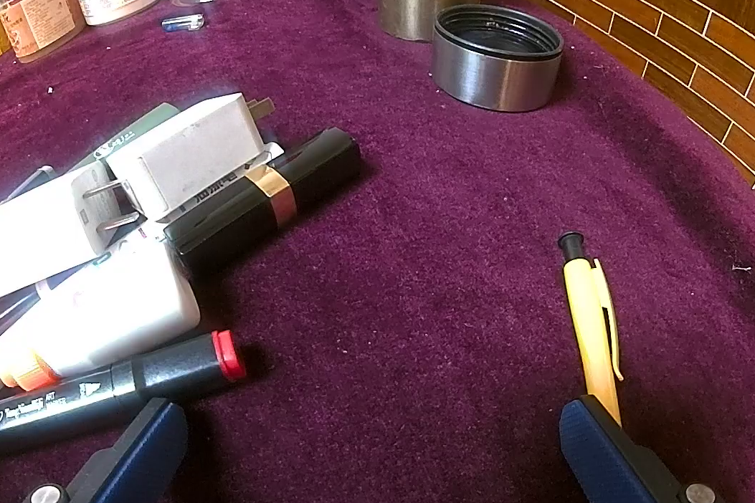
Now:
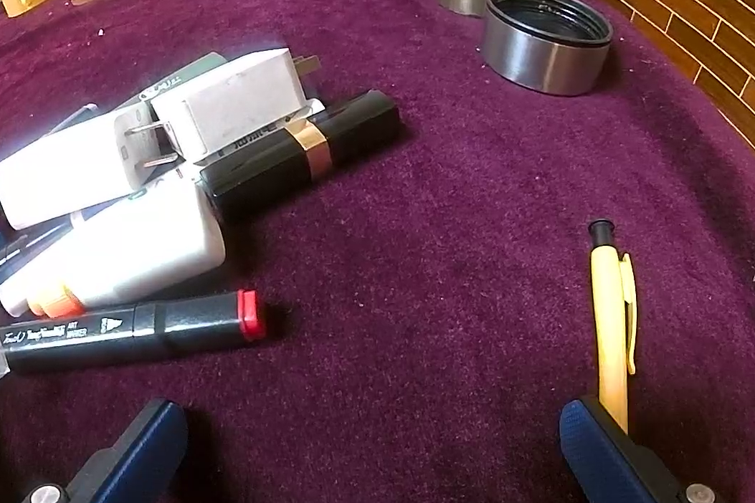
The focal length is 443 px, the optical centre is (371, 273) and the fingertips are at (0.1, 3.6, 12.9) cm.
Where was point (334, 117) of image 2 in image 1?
[294, 160]
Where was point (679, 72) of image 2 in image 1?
[630, 72]
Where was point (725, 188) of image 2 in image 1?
[692, 182]
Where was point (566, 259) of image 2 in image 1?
[545, 277]
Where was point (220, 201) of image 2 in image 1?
[187, 259]
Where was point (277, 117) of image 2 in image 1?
[236, 165]
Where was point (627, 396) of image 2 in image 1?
[618, 402]
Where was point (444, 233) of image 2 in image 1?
[419, 267]
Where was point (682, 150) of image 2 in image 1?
[644, 150]
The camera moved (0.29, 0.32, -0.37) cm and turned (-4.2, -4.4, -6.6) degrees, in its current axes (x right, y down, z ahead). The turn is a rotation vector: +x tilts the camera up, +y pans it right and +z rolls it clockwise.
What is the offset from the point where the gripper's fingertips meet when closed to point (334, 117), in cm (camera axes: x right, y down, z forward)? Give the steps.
In image 1: (294, 160)
Lens distortion: small
With the camera's turn undone = (294, 160) rotated by (4.2, 4.4, 6.6) degrees = (343, 120)
Shift in x = 343 - 334 = 9 px, too small to triangulate
Depth ≈ 14.8 cm
Right of the camera ≈ -1.3 cm
Down from the camera ≈ -5.4 cm
From the fingertips = (right, down, depth) - fingertips = (-1.3, -5.4, 14.8) - (0.1, 3.6, 12.9) = (-1.4, -9.0, 1.9) cm
Would the fingertips close on that exact spot? no
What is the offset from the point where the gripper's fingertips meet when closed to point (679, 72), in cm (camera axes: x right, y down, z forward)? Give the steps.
In image 1: (630, 72)
Lens distortion: too large to triangulate
Depth ≈ 17.2 cm
Right of the camera ≈ 16.1 cm
Down from the camera ≈ -10.5 cm
From the fingertips = (right, down, depth) - fingertips = (16.1, -10.5, 17.2) - (0.1, 3.6, 12.9) = (16.0, -14.1, 4.3) cm
Would the fingertips close on that exact spot? no
